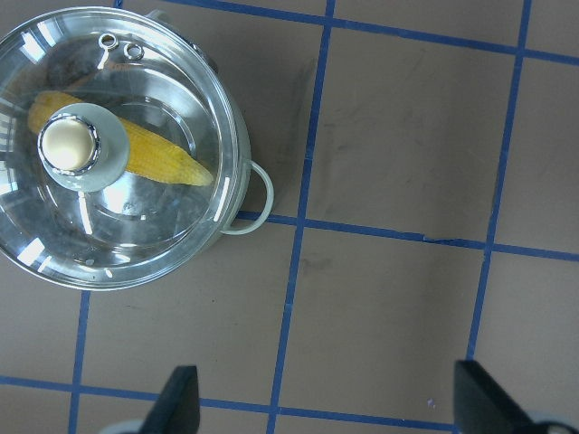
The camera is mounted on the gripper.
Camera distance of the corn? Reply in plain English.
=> I'd estimate 0.405 meters.
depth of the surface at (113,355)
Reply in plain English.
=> It's 0.512 meters away.
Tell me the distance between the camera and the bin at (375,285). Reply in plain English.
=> I can't see the bin here.
